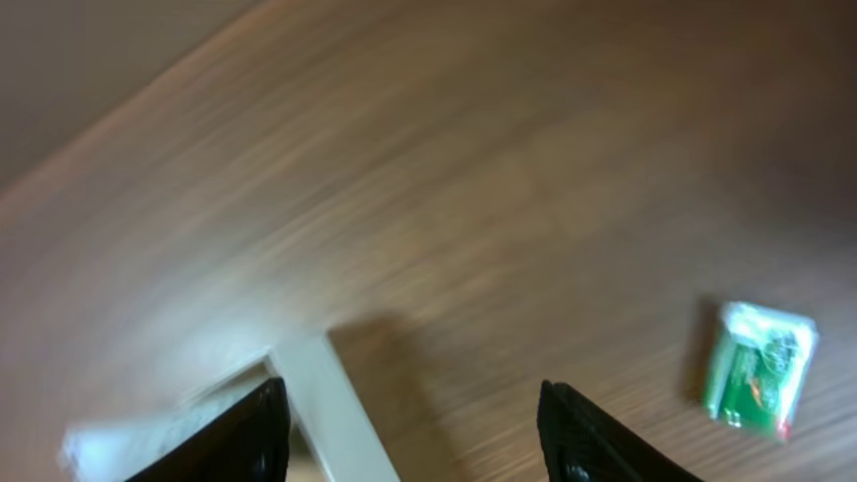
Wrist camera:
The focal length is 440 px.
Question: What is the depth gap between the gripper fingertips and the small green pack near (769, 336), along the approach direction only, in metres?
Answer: 0.202 metres

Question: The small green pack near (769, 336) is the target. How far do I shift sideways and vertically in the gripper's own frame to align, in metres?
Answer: right 0.266 metres, then down 0.135 metres

